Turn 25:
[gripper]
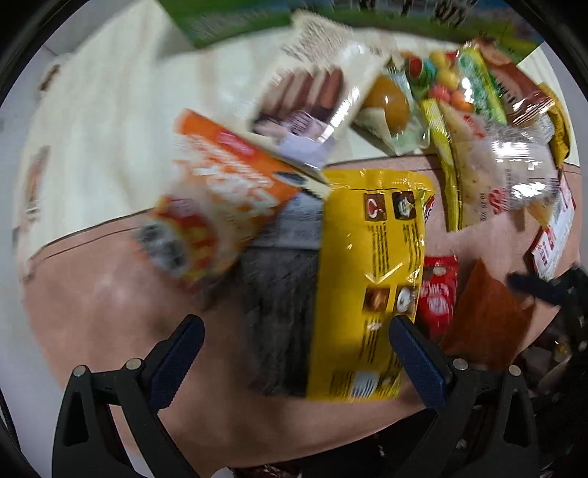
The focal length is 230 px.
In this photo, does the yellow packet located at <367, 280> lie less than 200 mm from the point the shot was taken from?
Yes
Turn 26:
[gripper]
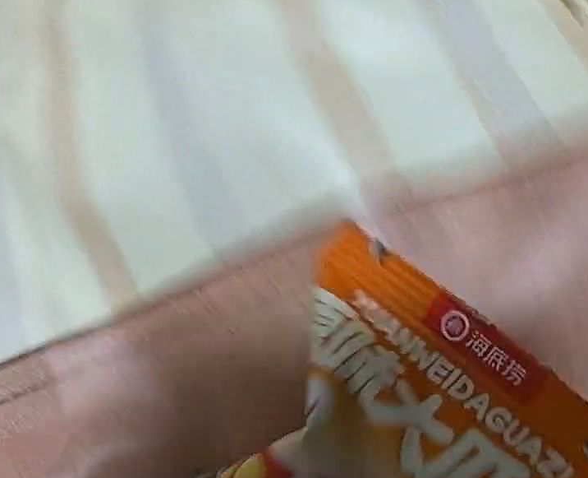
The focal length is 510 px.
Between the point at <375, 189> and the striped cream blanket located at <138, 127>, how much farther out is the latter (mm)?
27 mm
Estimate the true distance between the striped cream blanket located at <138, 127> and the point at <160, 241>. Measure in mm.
42 mm
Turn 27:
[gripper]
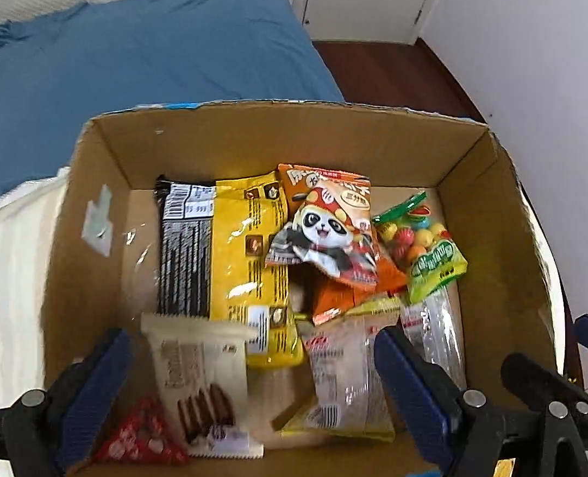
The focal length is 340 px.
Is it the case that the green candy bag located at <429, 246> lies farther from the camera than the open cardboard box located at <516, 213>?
Yes
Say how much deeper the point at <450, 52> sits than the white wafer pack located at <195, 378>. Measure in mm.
1426 mm
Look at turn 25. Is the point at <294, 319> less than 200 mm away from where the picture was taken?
Yes
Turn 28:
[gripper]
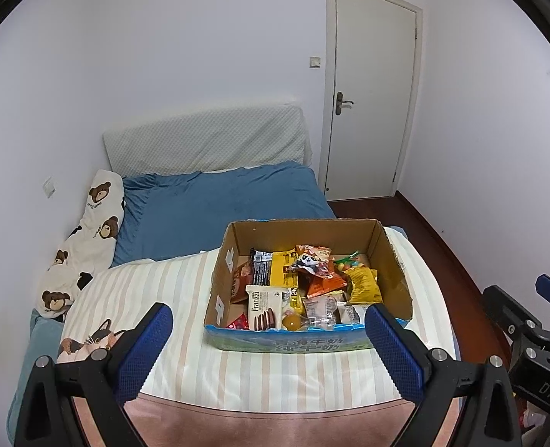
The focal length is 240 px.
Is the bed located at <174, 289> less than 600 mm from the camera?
Yes
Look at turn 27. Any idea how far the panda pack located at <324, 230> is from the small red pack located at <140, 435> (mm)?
192 mm
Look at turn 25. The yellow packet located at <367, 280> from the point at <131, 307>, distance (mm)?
166 mm
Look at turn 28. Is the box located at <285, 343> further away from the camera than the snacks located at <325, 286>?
No
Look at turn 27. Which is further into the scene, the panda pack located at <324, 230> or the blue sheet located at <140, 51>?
The blue sheet
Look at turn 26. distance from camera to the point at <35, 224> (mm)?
159 mm
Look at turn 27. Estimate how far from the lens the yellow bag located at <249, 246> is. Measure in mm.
248 mm
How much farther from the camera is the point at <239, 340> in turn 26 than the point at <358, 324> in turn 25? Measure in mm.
26 mm
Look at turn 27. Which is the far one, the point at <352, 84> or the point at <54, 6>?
The point at <352, 84>
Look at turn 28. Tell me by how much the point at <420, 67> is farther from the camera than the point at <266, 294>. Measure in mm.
1014 mm
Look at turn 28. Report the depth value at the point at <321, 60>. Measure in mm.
1410 mm
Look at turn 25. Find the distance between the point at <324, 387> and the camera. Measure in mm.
107 mm
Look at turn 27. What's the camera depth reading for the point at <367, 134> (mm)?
251 mm
